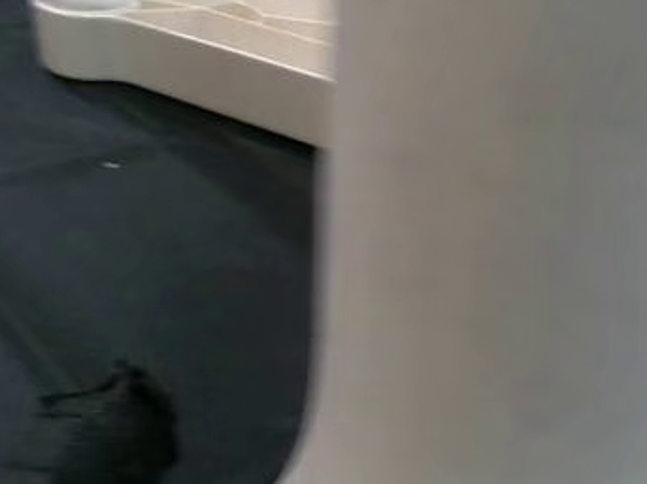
Query: Depth to the surface at (x=602, y=40), please. Use cm. A rough figure will do. Spell it out.
Result: Six centimetres.
Query: Compute the norm of the vector from the surface at (x=257, y=193) to the surface at (x=219, y=31). Use cm. A rough figure will do. Spell it out.
Result: Thirteen centimetres.
Query: How far back from the lens is the surface at (x=106, y=396)? Use cm. A rough figure will do. Spell it out.
Result: Nine centimetres.
Query: Compute the depth of the surface at (x=257, y=193) in camera coordinates. Use cm. A rough figure will do. Spell it out.
Result: Thirty-four centimetres.
Query: Now find how far the surface at (x=602, y=40) is from the surface at (x=240, y=19). Use cm. A rough figure will do. Spell it out.
Result: Forty centimetres.
